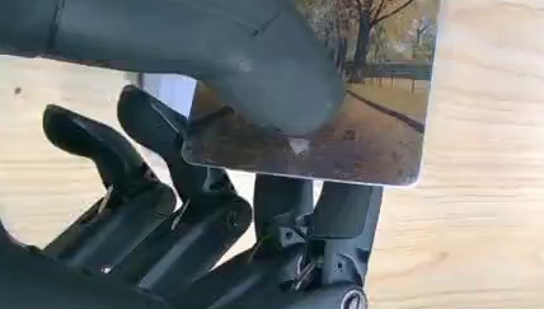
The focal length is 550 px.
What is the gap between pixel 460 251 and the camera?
1.151 ft

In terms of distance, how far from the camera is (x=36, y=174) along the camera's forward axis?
0.848 ft

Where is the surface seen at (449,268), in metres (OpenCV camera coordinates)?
(0.119, 0.077, 0.357)

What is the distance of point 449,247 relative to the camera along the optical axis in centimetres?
34.6

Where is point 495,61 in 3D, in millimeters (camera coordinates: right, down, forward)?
(117, -49, 282)

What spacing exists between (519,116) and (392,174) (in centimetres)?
22.4

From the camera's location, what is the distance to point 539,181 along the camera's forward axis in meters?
0.336

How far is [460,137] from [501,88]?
3.4 centimetres

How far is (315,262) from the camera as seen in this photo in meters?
0.126

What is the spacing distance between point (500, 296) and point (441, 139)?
0.533 ft

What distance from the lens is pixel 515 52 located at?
283 millimetres

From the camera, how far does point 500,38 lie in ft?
0.906

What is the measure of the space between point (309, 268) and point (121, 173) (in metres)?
0.065

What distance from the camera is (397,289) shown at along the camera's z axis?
1.162 feet

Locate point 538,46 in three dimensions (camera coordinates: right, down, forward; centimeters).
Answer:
(14.2, -5.8, 28.4)

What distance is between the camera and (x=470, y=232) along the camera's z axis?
344 mm
